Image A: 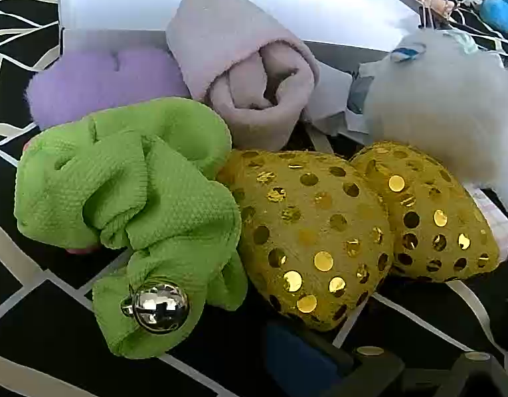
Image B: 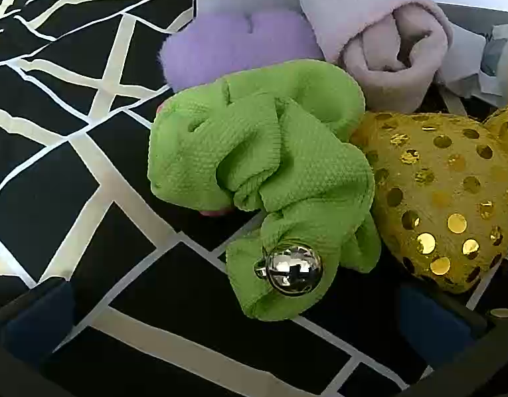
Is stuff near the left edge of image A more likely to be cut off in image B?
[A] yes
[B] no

B

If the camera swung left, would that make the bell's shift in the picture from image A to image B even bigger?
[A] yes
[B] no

A

